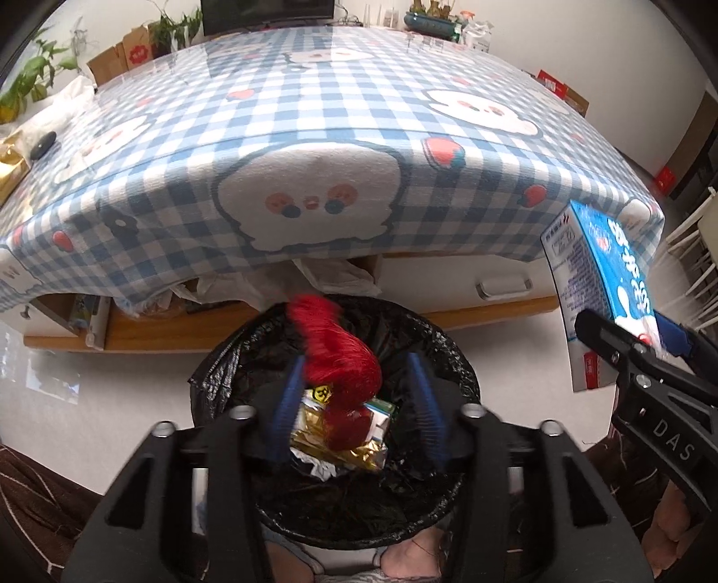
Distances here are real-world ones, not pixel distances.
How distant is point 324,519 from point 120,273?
31.3cm

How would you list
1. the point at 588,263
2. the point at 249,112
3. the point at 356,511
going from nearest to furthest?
1. the point at 588,263
2. the point at 249,112
3. the point at 356,511

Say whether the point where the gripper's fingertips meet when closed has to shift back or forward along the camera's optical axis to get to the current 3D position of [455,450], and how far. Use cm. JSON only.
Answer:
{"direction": "back", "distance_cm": 6.6}

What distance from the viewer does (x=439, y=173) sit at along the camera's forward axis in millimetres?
140

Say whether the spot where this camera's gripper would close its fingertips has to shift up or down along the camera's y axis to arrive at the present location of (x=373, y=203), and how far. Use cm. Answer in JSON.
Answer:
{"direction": "up", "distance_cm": 8.7}

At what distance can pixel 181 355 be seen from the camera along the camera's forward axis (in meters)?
0.501

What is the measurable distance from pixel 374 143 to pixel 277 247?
93 mm

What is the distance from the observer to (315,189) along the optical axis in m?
0.139

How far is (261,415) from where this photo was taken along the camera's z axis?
0.078 metres

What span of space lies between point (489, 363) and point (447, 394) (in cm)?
56.3

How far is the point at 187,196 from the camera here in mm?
125

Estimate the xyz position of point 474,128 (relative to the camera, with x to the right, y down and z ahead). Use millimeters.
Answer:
(82, -116, 155)

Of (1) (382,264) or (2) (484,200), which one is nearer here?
(2) (484,200)

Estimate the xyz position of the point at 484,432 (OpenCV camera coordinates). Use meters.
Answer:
(0.037, 0.039, 0.066)

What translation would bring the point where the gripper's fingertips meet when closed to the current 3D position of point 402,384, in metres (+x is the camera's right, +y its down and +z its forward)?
(0.067, 0.097, 0.256)

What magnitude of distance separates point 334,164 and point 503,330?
0.622 m

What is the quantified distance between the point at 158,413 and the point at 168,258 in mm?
486

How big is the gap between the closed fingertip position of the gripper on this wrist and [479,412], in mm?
68

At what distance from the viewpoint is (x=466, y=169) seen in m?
0.139

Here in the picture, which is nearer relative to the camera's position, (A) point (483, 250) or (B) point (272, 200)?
(B) point (272, 200)

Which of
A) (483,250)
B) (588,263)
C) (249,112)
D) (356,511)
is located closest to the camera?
(588,263)

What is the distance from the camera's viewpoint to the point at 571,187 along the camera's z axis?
0.497 feet

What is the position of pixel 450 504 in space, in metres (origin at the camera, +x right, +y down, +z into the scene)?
(0.096, 0.215, 0.210)

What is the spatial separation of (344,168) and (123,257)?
0.552ft

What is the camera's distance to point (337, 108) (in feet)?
0.483

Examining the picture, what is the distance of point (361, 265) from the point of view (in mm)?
330

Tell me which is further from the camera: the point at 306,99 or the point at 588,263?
the point at 306,99
